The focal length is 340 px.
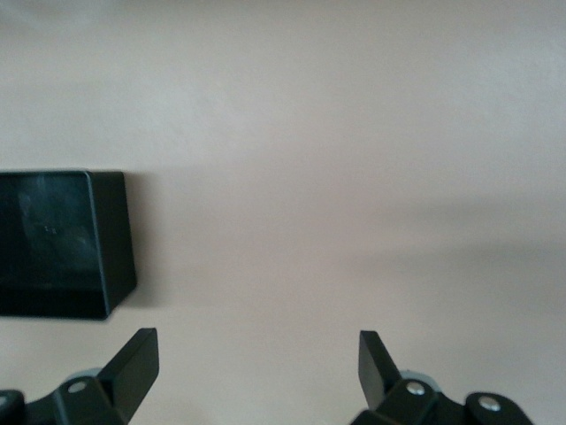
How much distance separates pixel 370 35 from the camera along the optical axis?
1.650 ft

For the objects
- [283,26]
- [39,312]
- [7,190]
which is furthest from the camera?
[7,190]

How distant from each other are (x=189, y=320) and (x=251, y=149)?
332 millimetres

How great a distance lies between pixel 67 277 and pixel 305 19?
60.3 centimetres

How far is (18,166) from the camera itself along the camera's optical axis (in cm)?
61.2

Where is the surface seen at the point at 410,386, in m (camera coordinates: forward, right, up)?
(0.105, 0.039, -0.053)

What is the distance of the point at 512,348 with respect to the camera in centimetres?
56.6

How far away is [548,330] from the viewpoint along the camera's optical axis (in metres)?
0.55

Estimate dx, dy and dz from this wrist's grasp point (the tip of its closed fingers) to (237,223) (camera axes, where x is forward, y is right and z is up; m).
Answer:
(0.419, -0.070, 0.043)

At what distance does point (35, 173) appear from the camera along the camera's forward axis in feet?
1.82

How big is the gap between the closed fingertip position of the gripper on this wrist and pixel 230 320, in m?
0.48

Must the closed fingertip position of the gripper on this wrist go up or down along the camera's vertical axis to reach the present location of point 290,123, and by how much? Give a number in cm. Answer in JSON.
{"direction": "up", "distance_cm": 20.2}

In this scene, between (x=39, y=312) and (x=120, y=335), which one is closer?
(x=39, y=312)

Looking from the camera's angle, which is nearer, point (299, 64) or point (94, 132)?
point (299, 64)

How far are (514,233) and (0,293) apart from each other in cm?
89.2

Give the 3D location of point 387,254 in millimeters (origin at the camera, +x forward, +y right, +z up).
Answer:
(561, 168, -67)

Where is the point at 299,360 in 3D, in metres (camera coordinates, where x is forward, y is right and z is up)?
(0.618, 0.026, -0.266)

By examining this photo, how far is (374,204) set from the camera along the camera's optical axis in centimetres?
54.8

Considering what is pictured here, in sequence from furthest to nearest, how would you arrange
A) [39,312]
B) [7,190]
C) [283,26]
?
[7,190] > [39,312] > [283,26]

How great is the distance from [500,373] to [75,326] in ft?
2.57

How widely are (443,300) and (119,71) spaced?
2.148ft

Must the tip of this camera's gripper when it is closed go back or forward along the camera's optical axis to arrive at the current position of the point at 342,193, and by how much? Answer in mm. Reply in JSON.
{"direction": "forward", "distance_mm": 388}

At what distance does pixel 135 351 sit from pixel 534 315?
0.64m

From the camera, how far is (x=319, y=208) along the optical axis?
56.0 centimetres

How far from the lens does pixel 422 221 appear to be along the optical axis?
545 millimetres

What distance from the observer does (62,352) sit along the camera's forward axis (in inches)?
26.72

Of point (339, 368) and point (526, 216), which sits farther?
point (339, 368)
